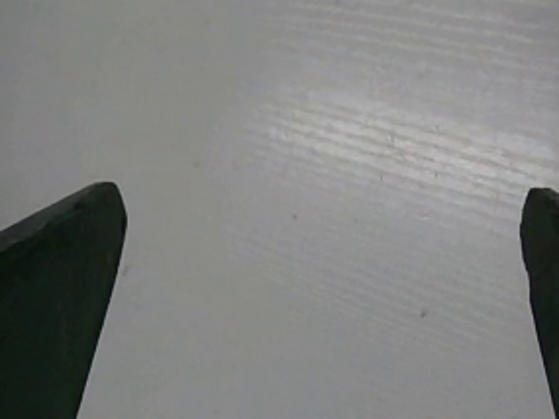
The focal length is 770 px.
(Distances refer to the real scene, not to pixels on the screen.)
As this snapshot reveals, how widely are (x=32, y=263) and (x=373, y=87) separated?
16.8 cm

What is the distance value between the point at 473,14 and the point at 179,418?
0.733 ft

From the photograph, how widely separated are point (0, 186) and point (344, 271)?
19.7 cm

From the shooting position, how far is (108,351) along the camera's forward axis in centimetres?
37.7

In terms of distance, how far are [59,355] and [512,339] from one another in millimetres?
171

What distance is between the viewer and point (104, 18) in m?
0.325

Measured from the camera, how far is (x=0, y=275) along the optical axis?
0.340ft

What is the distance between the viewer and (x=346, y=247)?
0.929 feet

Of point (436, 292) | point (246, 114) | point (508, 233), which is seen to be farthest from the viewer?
point (246, 114)

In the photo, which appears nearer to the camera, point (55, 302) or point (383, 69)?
point (55, 302)

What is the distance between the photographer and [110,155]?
343 millimetres

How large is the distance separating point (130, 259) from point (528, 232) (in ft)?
0.786

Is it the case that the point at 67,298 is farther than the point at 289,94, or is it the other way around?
the point at 289,94

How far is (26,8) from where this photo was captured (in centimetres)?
35.3

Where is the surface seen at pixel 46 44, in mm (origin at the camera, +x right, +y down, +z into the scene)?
(-105, -75, 351)

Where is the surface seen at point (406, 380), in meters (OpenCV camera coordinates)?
(0.046, 0.061, 0.283)

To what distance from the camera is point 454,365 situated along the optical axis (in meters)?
0.270

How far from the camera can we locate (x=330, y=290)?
0.293 m

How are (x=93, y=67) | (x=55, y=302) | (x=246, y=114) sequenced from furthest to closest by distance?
(x=93, y=67), (x=246, y=114), (x=55, y=302)

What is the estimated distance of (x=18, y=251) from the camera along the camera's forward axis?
11.0 cm

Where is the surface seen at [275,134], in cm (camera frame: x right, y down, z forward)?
(-0.1, -2.8, 28.8)

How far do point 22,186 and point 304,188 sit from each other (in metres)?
0.166
